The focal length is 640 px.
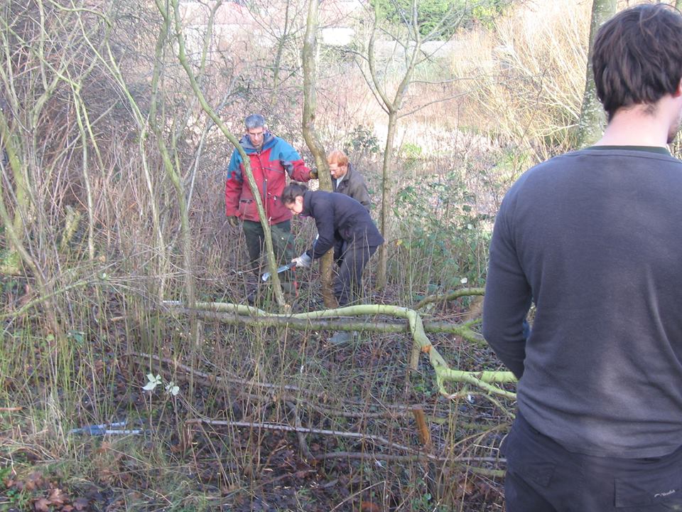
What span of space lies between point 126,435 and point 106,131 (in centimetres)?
446

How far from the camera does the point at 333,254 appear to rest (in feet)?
18.3

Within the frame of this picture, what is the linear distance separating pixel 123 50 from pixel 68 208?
3210 mm

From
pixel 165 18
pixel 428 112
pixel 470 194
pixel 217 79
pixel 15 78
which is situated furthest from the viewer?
pixel 428 112

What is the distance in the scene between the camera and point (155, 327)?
404 cm

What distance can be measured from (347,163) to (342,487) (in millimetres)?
3351

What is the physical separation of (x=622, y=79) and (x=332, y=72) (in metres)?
9.32

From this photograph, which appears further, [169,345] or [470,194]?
[470,194]

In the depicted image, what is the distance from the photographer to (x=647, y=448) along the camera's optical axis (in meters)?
1.30

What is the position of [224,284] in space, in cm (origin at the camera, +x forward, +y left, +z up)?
(415, 75, -18)

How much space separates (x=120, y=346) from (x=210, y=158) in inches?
138

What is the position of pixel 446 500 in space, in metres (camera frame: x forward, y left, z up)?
(3.13, -0.51, -1.19)

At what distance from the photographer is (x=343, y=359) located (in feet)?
13.8

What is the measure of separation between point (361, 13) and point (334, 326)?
211 inches

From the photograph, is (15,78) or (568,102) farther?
(568,102)

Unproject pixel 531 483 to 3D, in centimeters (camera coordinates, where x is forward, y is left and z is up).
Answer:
(144, -42, -51)

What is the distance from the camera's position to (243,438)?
3.66 meters

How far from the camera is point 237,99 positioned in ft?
25.0

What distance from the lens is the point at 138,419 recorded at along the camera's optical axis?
3.73 metres

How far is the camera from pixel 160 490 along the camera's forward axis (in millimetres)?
3170

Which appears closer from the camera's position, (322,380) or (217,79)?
(322,380)

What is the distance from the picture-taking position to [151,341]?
4.08m

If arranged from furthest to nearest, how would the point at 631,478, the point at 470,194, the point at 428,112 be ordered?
1. the point at 428,112
2. the point at 470,194
3. the point at 631,478
